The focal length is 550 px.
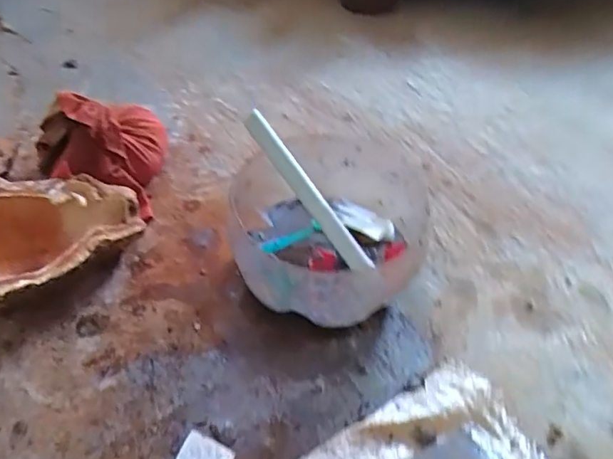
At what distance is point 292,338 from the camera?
0.652 m

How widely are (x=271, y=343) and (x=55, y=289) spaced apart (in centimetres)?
27.7

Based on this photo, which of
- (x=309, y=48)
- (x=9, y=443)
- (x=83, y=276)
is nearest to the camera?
(x=9, y=443)

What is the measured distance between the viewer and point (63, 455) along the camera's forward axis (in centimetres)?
54.6

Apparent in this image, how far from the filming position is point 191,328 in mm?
661

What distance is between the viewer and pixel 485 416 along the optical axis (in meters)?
0.582

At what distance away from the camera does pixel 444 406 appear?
1.937 feet

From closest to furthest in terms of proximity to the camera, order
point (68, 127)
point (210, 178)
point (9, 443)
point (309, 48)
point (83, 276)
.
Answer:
point (9, 443) < point (83, 276) < point (68, 127) < point (210, 178) < point (309, 48)

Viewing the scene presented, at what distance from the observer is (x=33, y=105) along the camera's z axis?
0.996m

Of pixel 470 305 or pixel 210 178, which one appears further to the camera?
pixel 210 178

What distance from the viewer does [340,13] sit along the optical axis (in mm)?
1244

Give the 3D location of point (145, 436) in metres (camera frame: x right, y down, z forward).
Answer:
(-0.171, 0.218, 0.568)

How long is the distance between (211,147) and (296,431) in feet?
1.631

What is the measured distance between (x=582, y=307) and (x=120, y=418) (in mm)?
573

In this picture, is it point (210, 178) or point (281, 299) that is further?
point (210, 178)

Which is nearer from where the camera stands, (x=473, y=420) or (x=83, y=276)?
(x=473, y=420)

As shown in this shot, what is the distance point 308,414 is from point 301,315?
0.113 meters

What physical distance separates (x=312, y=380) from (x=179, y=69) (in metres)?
0.720

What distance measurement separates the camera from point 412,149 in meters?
0.916

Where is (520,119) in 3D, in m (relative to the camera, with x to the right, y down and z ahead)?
(0.394, -0.202, 1.028)

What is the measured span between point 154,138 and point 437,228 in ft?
1.438

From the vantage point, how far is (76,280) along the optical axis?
669 mm

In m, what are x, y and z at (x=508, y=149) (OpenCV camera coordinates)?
(0.346, -0.137, 0.956)
